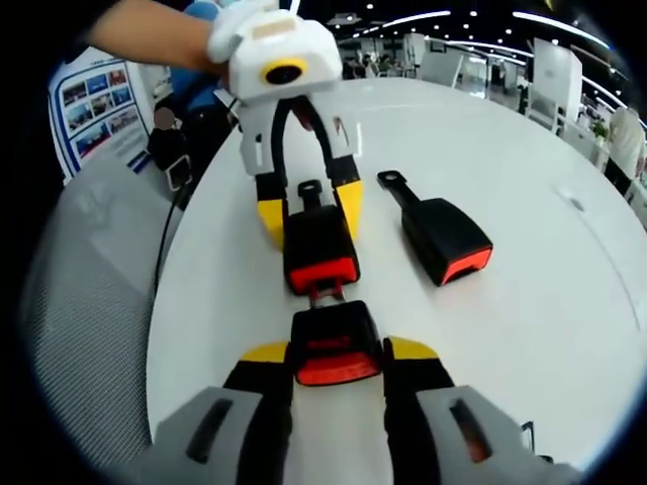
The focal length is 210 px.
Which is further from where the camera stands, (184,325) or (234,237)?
(234,237)

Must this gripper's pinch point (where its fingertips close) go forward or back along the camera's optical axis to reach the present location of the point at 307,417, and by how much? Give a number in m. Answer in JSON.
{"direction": "back", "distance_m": 0.027}

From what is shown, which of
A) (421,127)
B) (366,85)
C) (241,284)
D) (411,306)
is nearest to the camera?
(411,306)

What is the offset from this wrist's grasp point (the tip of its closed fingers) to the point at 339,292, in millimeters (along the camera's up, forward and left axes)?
(32, 16, -1)

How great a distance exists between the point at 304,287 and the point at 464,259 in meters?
0.11

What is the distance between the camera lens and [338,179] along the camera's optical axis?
0.16 meters

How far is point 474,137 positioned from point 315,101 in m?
0.36

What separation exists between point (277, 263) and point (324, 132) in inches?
4.56

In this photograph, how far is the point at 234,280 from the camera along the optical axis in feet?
0.58

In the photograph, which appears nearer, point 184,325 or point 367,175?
point 184,325

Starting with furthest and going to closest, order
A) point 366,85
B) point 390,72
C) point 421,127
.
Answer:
point 390,72
point 366,85
point 421,127

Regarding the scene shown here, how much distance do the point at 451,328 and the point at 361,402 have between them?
0.248ft

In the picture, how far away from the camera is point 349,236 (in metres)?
0.15

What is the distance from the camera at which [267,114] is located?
0.14 m

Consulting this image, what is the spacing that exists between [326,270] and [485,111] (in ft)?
2.62

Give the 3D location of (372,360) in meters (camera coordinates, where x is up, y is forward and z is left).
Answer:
(-0.059, 0.101, -0.021)

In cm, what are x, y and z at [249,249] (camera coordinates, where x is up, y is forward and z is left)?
(-0.1, 19.9, 8.1)

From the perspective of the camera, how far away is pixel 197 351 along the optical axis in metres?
0.13

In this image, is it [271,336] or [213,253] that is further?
[213,253]

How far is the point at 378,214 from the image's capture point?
0.20 metres

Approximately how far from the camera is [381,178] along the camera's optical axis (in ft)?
0.77

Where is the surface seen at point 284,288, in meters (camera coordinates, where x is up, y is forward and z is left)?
(-0.032, 0.164, 0.038)

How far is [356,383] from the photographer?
11.0 cm

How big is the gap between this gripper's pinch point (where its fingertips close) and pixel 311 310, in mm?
29

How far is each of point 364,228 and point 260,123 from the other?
12.8 centimetres

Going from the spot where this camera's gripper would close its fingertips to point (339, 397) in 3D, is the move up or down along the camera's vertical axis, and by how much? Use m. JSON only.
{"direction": "down", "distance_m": 0.028}

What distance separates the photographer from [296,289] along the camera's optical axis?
141mm
